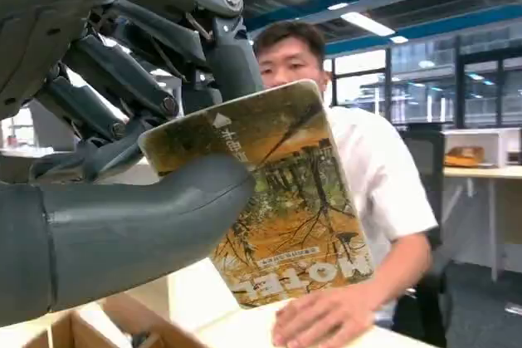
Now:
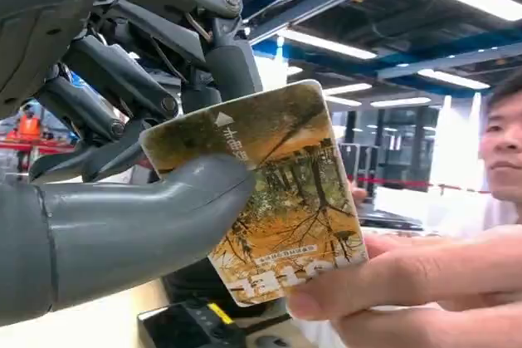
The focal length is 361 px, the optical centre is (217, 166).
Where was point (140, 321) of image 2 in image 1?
out of view
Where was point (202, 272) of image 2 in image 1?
hidden
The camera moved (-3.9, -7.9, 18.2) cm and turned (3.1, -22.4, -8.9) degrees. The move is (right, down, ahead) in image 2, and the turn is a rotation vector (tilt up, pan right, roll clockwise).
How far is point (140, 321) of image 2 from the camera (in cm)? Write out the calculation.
Match in image 1: out of view, so can't triangulate
Depth ≈ 59.4 cm
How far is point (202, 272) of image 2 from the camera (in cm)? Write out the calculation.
Match in image 1: hidden, so can't triangulate
Depth ≈ 68.6 cm
